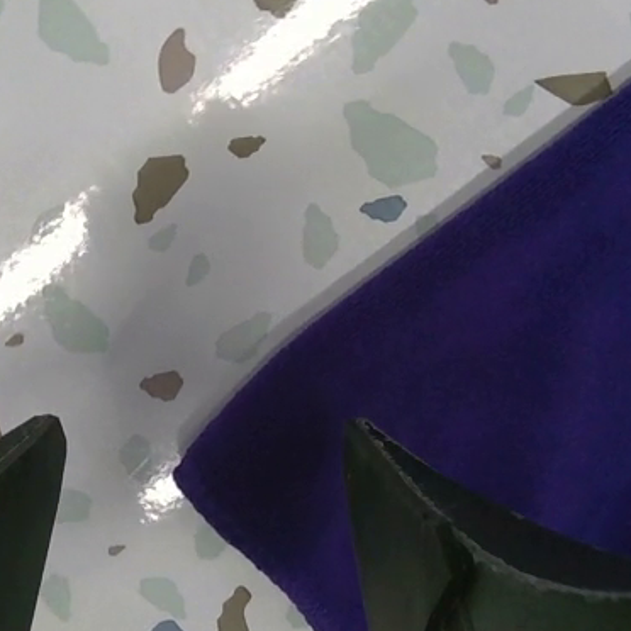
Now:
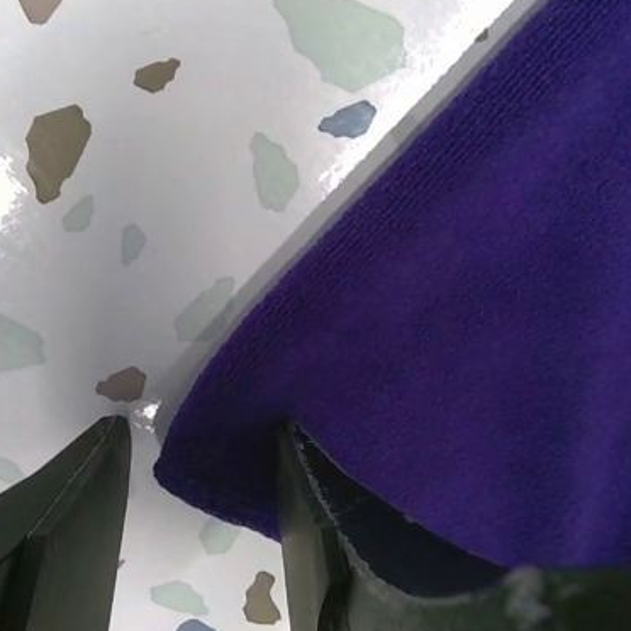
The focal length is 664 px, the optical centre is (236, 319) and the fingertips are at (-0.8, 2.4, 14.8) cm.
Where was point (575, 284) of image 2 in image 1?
[542, 378]
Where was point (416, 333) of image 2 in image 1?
[408, 394]
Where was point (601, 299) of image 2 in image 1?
[563, 396]
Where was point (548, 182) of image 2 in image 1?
[527, 290]
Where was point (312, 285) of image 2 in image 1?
[331, 334]
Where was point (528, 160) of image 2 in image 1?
[512, 269]
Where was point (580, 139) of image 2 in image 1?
[555, 261]
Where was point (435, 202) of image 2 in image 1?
[436, 287]
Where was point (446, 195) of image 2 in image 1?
[446, 284]
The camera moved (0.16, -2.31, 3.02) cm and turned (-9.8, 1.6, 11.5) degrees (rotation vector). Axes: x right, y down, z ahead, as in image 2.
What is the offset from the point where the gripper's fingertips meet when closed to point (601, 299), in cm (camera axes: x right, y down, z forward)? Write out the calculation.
Same point in image 1: (563, 396)
Lens distortion: small
Corrected for the turn = (563, 396) rotated by (9.8, -1.6, -11.5) degrees = (539, 218)
Disparity in y = 218 - 299 = -81 px
Pixels from centre = 218 - 319 = -101 px
Depth = (focal length × move down - pixels from centre × move ahead) / disparity = (664 × (-2.31) - (-101) × 3.02) / (-81) = (-1533.84 - (-305.02)) / (-81) = -1228.82 / (-81) = 15.2 cm
Right of the camera = (x - centre x) × depth / focal length = (601 - 236) × 15.2 / 664 = 8.4 cm
Down from the camera = (y - centre y) × depth / focal length = (299 - 319) × 15.2 / 664 = -0.5 cm
From the fingertips = (right, down, depth) - fingertips = (8.4, -0.5, 15.2) - (-0.8, 2.4, 14.8) = (9.2, -2.9, 0.4) cm
Between the fingers? no
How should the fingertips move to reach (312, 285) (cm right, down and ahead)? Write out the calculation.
Same point in image 1: (331, 334)
Lens distortion: small
Corrected for the turn = (331, 334) rotated by (9.8, -1.6, -11.5) degrees = (303, 203)
Disparity in y = 203 - 285 = -82 px
Pixels from centre = 203 - 319 = -116 px
Depth = (focal length × move down - pixels from centre × move ahead) / disparity = (664 × (-2.31) - (-116) × 3.02) / (-82) = (-1533.84 - (-350.32)) / (-82) = -1183.52 / (-82) = 14.4 cm
Right of the camera = (x - centre x) × depth / focal length = (312 - 236) × 14.4 / 664 = 1.6 cm
Down from the camera = (y - centre y) × depth / focal length = (285 - 319) × 14.4 / 664 = -0.7 cm
From the fingertips = (right, down, depth) - fingertips = (1.6, -0.7, 14.4) - (-0.8, 2.4, 14.8) = (2.4, -3.1, -0.4) cm
Between the fingers? no
